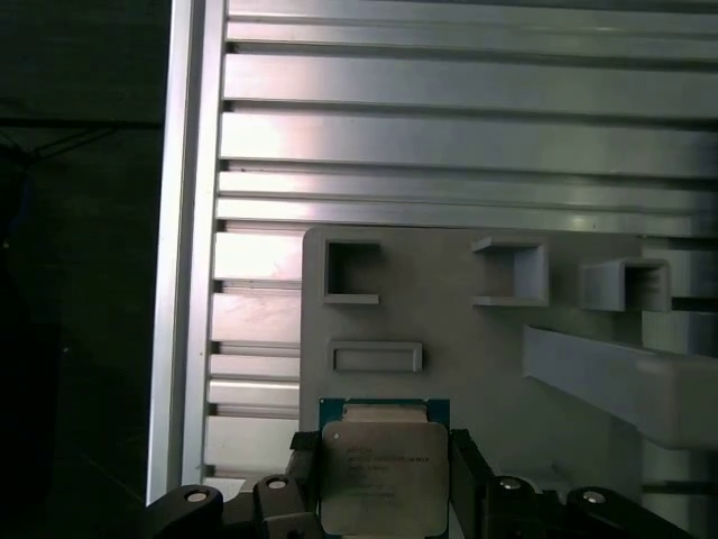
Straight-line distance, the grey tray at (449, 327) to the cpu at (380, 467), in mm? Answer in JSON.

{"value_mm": 147}

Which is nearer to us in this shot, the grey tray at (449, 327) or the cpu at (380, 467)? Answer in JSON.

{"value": "cpu"}

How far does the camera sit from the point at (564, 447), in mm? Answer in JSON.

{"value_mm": 279}

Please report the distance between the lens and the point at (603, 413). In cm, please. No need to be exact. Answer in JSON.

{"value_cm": 28}

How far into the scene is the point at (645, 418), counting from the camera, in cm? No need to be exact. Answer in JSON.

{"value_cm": 15}

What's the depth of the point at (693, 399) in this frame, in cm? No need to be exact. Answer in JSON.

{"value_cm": 14}

